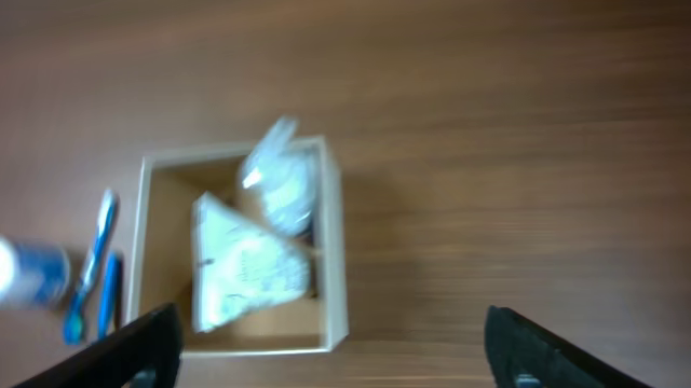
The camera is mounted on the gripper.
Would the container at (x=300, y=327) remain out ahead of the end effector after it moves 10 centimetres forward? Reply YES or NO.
YES.
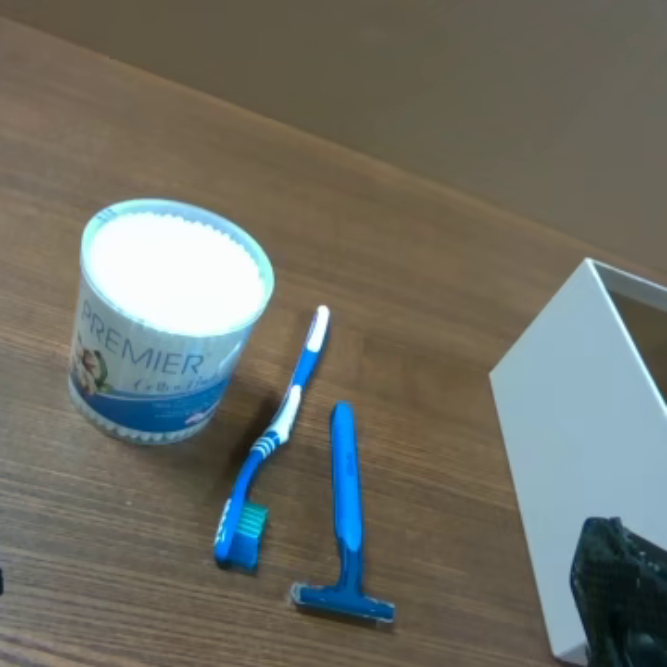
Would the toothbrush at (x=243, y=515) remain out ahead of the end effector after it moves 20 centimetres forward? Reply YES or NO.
NO.
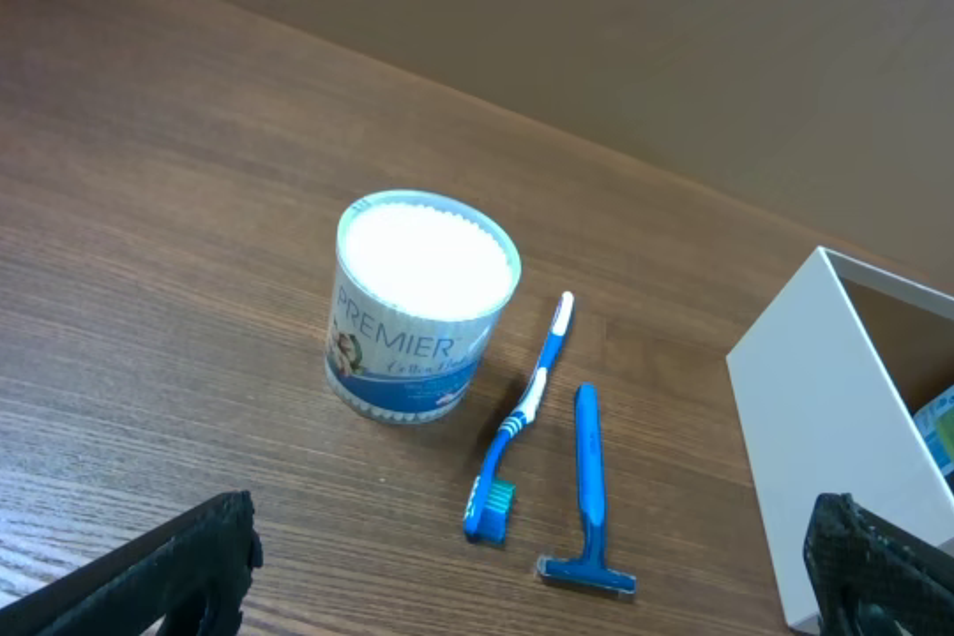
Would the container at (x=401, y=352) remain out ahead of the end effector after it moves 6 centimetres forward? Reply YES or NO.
YES.
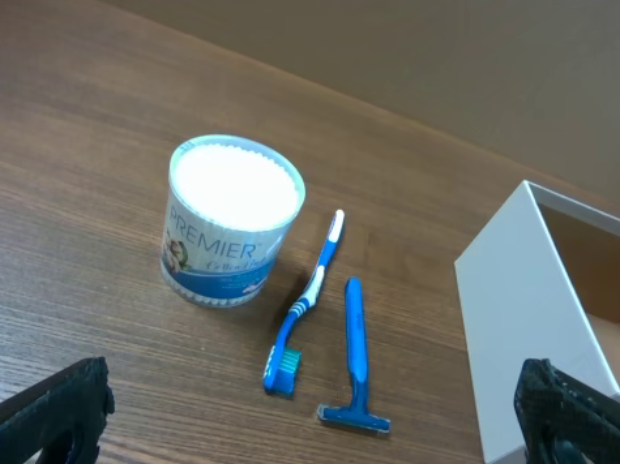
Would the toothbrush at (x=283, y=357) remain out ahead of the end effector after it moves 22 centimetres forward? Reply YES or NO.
NO.
